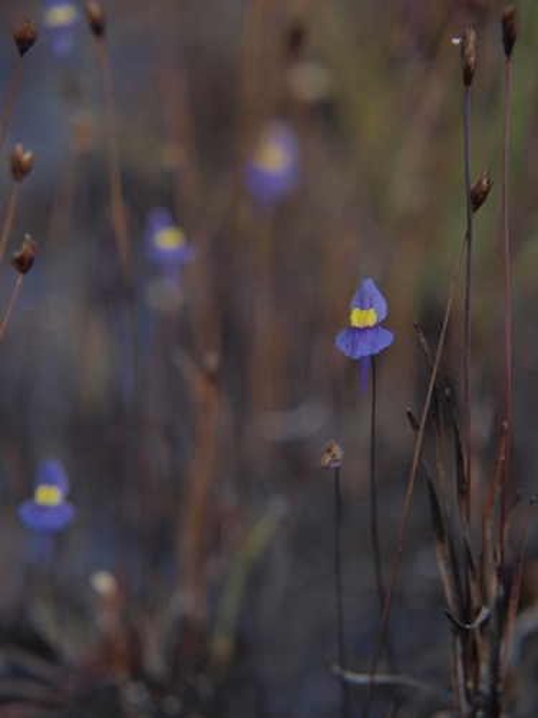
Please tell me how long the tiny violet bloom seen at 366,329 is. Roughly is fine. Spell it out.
one centimetre
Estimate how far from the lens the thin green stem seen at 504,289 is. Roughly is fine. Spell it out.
ten centimetres
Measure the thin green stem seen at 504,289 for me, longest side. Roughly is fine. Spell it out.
five centimetres
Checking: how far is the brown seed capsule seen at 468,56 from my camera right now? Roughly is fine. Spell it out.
nine centimetres
